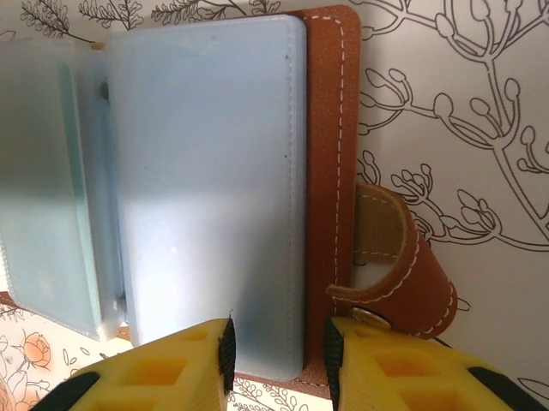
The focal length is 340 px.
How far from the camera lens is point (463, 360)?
6.5 cm

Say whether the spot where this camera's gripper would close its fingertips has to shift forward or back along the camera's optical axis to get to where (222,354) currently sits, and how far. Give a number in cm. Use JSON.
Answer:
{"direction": "back", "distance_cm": 1.7}

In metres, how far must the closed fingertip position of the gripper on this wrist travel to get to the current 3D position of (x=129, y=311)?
0.05

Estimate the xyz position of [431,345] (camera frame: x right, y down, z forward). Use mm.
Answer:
(33, 30, 71)

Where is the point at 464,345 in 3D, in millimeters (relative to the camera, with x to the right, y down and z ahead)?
(47, 35, 83)

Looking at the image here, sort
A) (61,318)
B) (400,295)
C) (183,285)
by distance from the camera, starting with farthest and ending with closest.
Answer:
(61,318), (183,285), (400,295)

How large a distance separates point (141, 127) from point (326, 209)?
55 mm

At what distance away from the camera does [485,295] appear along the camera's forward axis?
80mm

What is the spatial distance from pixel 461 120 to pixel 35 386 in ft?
0.67

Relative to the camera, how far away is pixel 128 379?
0.199 feet

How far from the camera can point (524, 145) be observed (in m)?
0.07

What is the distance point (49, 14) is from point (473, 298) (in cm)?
16.3

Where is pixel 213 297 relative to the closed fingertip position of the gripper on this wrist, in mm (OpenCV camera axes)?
(-19, -9, 2)

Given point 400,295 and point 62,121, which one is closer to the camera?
point 400,295

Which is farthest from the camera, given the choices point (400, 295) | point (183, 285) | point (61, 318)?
point (61, 318)

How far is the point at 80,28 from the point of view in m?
0.11

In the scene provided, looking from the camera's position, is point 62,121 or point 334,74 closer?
point 334,74

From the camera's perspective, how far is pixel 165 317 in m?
0.10

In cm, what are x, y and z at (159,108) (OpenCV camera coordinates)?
(-3.1, -2.6, 8.9)

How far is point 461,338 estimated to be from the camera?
0.08 m

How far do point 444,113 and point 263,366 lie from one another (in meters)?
0.08

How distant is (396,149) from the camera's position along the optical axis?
8.3 cm

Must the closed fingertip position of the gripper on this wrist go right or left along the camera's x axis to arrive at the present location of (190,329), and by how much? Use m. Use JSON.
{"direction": "left", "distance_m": 0.022}

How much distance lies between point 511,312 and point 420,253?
0.03 m

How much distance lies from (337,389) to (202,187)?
0.06 m

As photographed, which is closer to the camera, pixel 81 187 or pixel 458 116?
pixel 458 116

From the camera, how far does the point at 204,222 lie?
0.09 m
